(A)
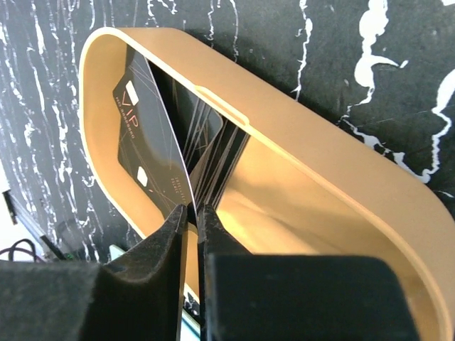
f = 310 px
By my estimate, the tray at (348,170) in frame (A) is 9.2 centimeters from the camera.
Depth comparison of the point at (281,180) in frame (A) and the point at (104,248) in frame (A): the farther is the point at (104,248) in frame (A).
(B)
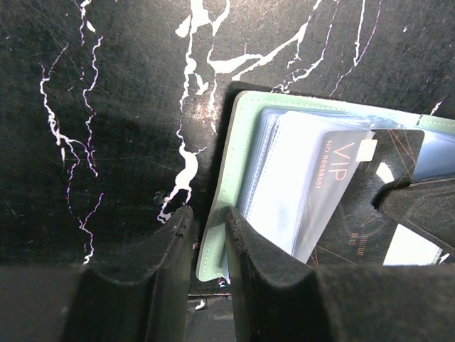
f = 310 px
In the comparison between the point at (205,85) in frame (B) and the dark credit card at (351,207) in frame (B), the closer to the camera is the point at (205,85) in frame (B).
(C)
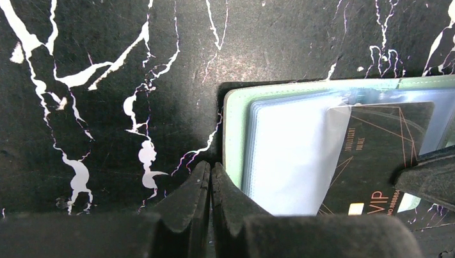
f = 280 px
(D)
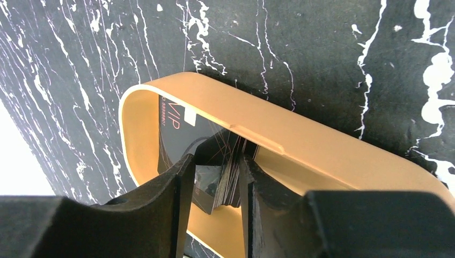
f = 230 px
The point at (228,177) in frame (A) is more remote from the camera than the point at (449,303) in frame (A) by 8.4 centimeters.
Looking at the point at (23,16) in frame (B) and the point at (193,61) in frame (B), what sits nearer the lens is the point at (23,16) in frame (B).
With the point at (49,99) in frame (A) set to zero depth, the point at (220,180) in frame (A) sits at -15.9 centimeters.
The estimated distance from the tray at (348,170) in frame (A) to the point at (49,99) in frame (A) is 32.8 centimeters.
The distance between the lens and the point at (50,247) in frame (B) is 13.5 centimeters.
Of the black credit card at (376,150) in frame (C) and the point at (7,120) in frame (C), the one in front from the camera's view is the point at (7,120) in frame (C).
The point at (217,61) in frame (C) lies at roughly 12.5 centimeters from the camera.
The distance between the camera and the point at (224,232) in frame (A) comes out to 10.2 centimeters.
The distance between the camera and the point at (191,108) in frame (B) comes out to 12.6 centimeters.
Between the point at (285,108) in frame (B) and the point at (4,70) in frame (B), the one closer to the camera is the point at (4,70) in frame (B).
